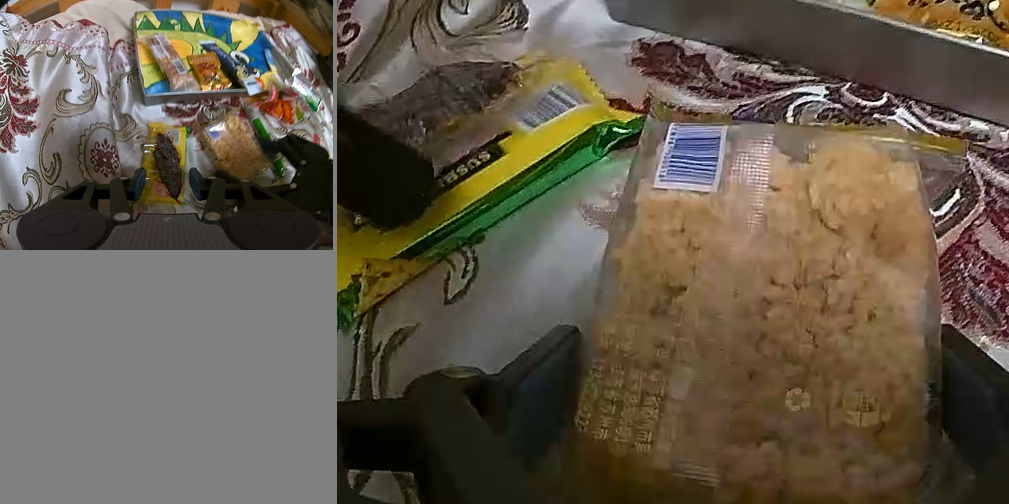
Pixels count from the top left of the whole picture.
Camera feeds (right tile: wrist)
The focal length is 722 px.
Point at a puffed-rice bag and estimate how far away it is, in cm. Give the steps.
Pixel: (767, 322)
Edge pixels: (592, 320), (939, 340)
Span in pixels = √((939 − 592)² + (340 − 320)²) = 348 px
Physical span ≈ 6.7 cm
Depth = focal length × physical span ÷ span in pixels = 722 × 6.7 ÷ 348 = 13.9 cm
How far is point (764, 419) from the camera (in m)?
0.122
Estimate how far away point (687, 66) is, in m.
0.233
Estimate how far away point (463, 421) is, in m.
0.079
